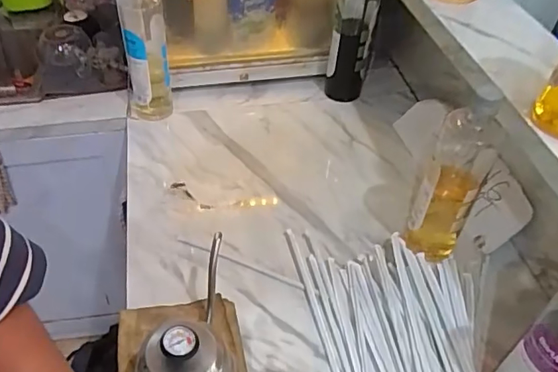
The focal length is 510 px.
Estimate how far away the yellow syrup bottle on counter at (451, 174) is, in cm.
65.6
